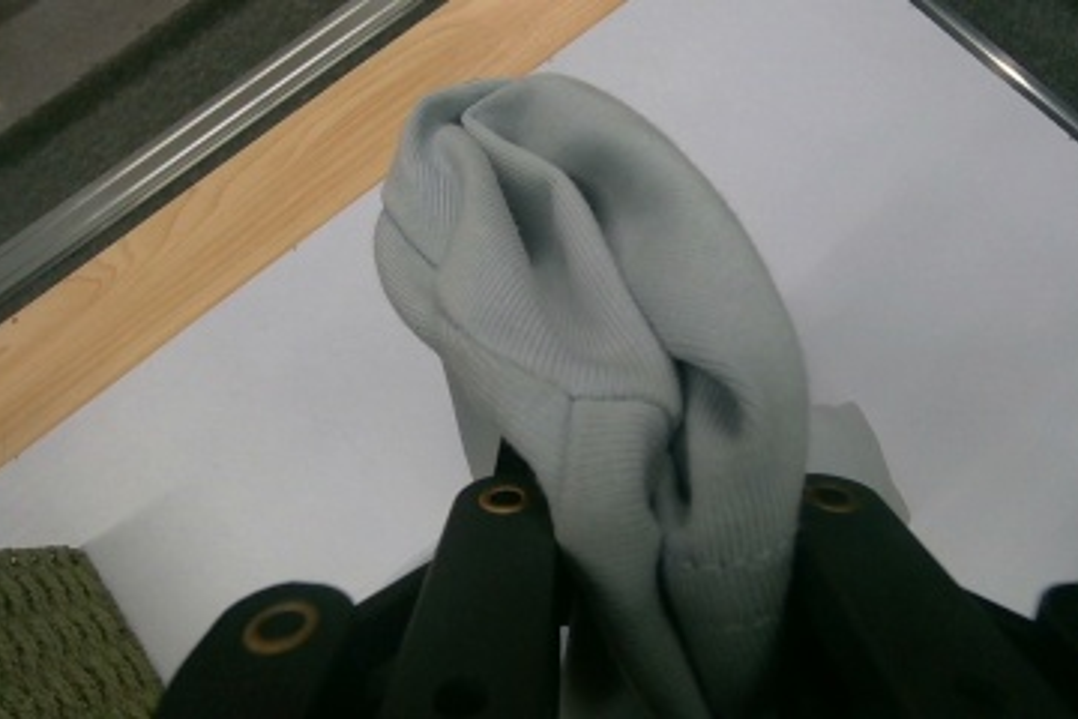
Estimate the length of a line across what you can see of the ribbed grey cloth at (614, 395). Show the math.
Real size ≈ 3.5 cm
Opposite edges: (509, 440), (787, 321)
Size in the image = √((787 − 509)² + (440 − 321)²) = 302 px
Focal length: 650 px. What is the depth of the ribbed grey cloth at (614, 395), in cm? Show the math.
Distance = focal length × real size ÷ size in the image = 650 × 3.5 ÷ 302 = 7.5 cm
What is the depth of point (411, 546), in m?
0.35
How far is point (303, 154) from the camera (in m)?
0.43
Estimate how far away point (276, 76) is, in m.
1.17
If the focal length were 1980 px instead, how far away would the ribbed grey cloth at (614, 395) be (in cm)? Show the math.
Distance = focal length × real size ÷ size in the image = 1980 × 3.5 ÷ 302 = 22.9 cm
